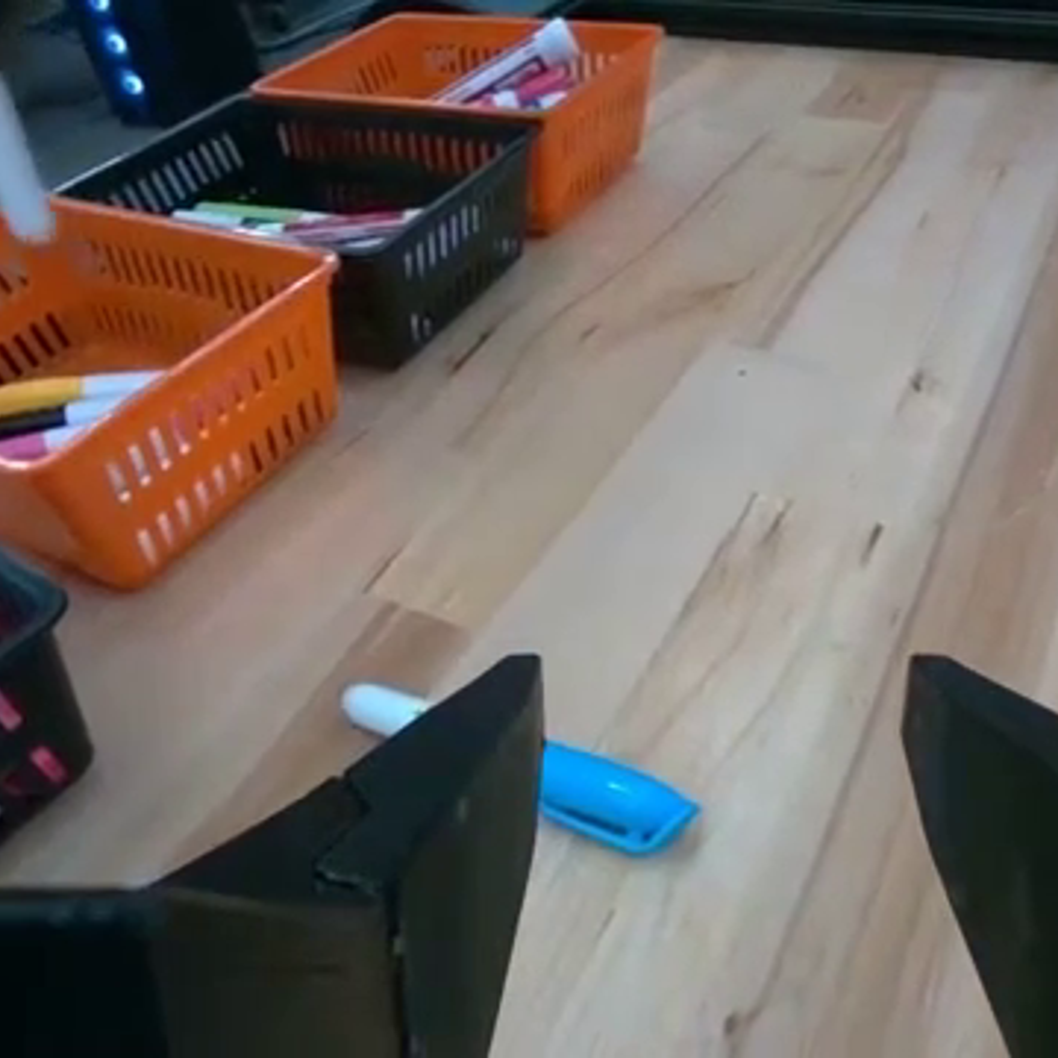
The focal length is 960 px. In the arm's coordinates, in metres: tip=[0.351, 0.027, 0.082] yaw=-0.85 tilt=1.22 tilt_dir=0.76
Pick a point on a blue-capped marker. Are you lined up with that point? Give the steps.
Blue-capped marker: at (609, 803)
Spot straight below the gripper: (755, 1045)
Error right in the picture ≈ -0.026 m
Error up in the picture ≈ 0.044 m
Picture right, in the arm's axes = (cos(yaw), sin(yaw)) = (cos(-0.85), sin(-0.85)) = (0.660, -0.751)
Picture up, in the arm's axes = (-sin(yaw), cos(yaw)) = (0.751, 0.660)
Move = error right × picture right + error up × picture up = -0.026 × (0.660, -0.751) + 0.044 × (0.751, 0.660) = (0.016, 0.049) m
Goal = tip + move = (0.351, 0.027) + (0.016, 0.049) = (0.367, 0.076) m
Length of the move = √(0.016² + 0.049²) = 0.052 m
Lined up (within 0.02 m)? 0.052 ≥ 0.02, so no
